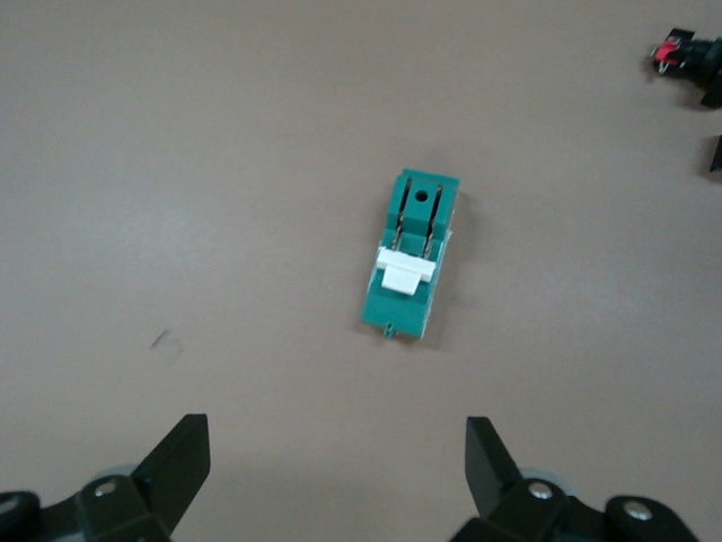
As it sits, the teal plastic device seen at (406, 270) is 4.7 cm tall.
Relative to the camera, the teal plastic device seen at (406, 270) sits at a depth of 28.9 cm.
